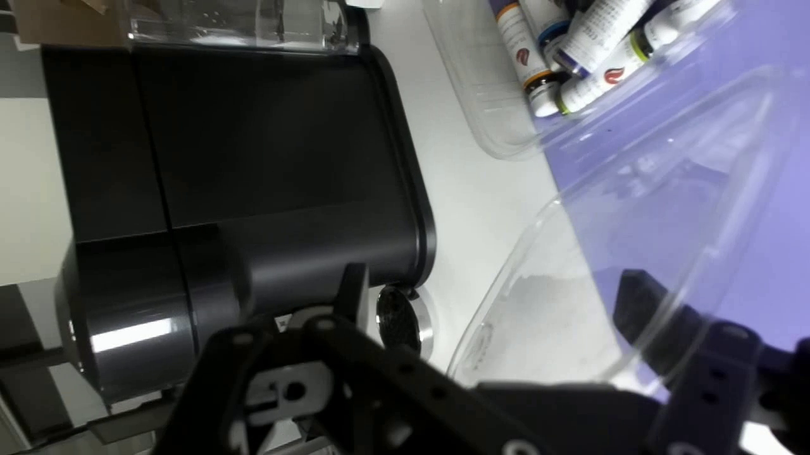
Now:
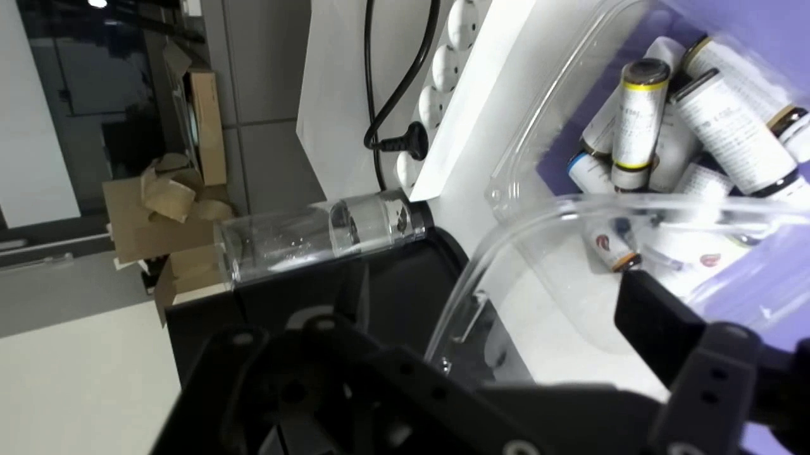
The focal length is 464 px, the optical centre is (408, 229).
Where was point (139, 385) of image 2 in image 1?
[41, 184]
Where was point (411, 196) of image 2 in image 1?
[349, 1]
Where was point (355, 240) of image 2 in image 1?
[280, 38]
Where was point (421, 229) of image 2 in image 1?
[355, 44]
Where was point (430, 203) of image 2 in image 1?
[369, 17]
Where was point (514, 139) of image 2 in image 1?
out of view
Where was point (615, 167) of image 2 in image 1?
out of view
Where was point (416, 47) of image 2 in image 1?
out of view
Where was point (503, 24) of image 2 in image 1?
out of view
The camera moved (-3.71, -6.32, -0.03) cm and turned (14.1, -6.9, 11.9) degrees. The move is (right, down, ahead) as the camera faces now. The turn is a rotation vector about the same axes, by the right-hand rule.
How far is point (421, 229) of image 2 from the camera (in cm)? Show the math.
In image 1: (355, 44)
Lens distortion: small
Without the rotation = (355, 44) rotated by (-14.1, 6.9, -11.9) degrees = (389, 175)
Disparity in y = 175 - 229 = -54 px
Pixels from centre = 175 - 229 = -54 px
Depth = (focal length * move down - pixels from centre * move ahead) / disparity = (464 * (-6.32) - (-54) * (-0.03)) / (-54) = (-2932.48 - 1.62) / (-54) = -2934.1 / (-54) = 54.3 cm
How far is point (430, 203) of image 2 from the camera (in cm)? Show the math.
In image 1: (369, 17)
Lens distortion: small
Without the rotation = (369, 17) rotated by (-14.1, 6.9, -11.9) degrees = (397, 149)
Disparity in y = 149 - 203 = -54 px
Pixels from centre = 149 - 229 = -80 px
Depth = (focal length * move down - pixels from centre * move ahead) / disparity = (464 * (-6.32) - (-80) * (-0.03)) / (-54) = (-2932.48 - 2.4) / (-54) = -2934.88 / (-54) = 54.3 cm
